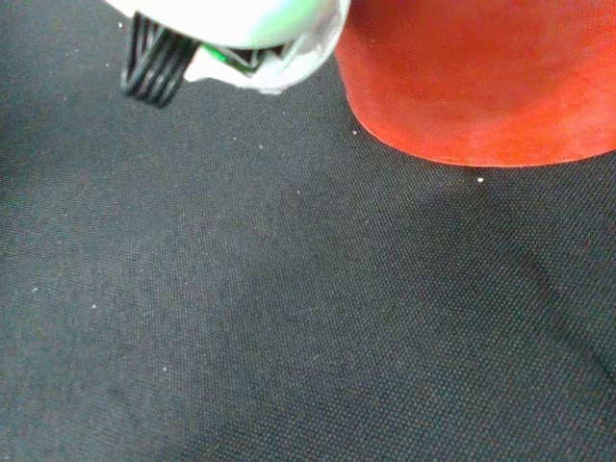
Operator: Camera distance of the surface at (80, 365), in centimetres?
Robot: Along the camera's viewing axis, the surface at (80, 365) is 13.4 centimetres out.
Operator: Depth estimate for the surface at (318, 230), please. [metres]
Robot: The surface at (318, 230) lies at roughly 0.139 metres from the camera.
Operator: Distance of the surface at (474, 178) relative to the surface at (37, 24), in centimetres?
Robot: Between the surface at (37, 24) and the surface at (474, 178), the distance is 20.8 centimetres.
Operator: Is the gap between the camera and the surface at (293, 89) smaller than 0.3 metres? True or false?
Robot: True
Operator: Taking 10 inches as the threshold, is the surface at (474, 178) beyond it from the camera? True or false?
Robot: False
